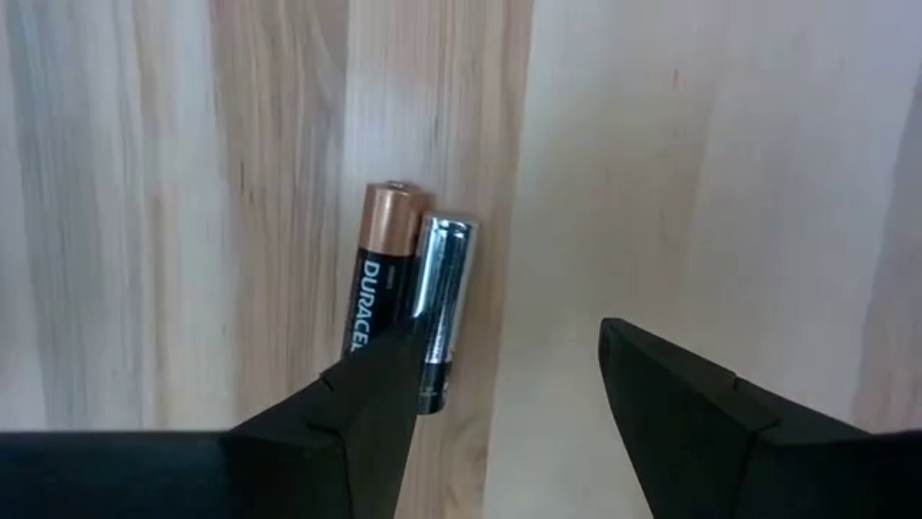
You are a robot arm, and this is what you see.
Lining my fingers up with the copper-topped battery at (398, 201) takes a sideways move of 26 millimetres to the left.
Lining my fingers up with the silver-and-black cylindrical battery at (450, 229) takes a sideways move of 14 millimetres to the left.
In the gripper's camera frame, the direction toward the silver-and-black cylindrical battery at (450, 229) is up.
The approach depth from the fingertips to the copper-topped battery at (398, 201) is about 10 millimetres.
